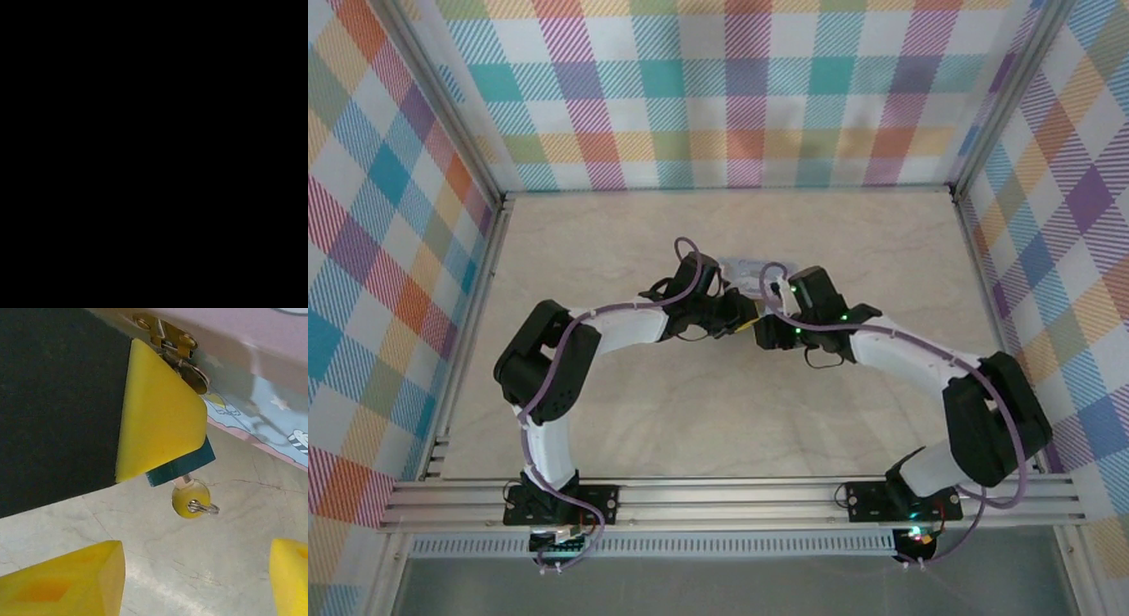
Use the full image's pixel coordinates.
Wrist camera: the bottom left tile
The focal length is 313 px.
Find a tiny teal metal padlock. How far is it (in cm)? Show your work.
Position in the image: (179, 472)
Opposite edges: (150, 484), (211, 448)
Size in the image = √((211 − 150)² + (484 − 448)²) = 71 px
Real size ≈ 2.4 cm
Distance = focal length × real size / size in the image = 313 × 2.4 / 71 = 10.6 cm
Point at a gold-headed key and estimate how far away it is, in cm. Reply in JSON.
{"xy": [188, 501], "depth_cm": 10.6}
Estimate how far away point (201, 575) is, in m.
0.177
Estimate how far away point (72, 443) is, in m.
0.071
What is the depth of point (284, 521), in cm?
16.5
